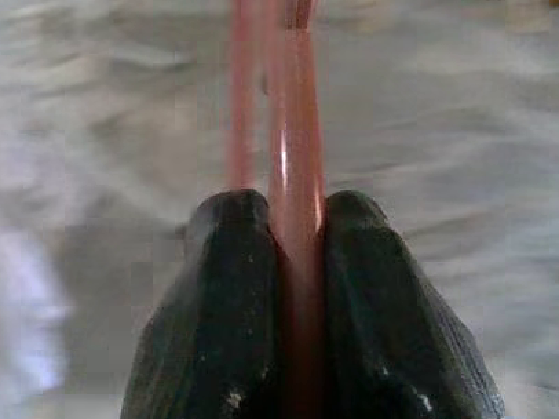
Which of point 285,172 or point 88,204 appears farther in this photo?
point 88,204

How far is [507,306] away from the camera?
3.201 ft

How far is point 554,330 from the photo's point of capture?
3.161ft

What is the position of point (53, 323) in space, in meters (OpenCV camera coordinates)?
(-0.354, 0.178, 0.855)

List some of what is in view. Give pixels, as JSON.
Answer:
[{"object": "thin red hanger", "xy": [293, 29]}]

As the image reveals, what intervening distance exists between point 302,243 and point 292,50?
3.4 centimetres

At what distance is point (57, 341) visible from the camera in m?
0.841

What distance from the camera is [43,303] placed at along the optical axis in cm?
87.0

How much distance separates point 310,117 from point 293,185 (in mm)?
12

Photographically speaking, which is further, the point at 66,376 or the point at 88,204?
the point at 88,204

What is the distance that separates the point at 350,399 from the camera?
0.064 m

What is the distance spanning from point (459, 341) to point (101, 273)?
91.0 cm

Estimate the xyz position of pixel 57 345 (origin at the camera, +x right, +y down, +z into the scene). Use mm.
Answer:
(-340, 208, 837)

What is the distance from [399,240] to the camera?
78 millimetres

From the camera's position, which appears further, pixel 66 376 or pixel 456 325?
pixel 66 376

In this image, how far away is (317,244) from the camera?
7.7cm

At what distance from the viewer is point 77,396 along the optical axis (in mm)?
801
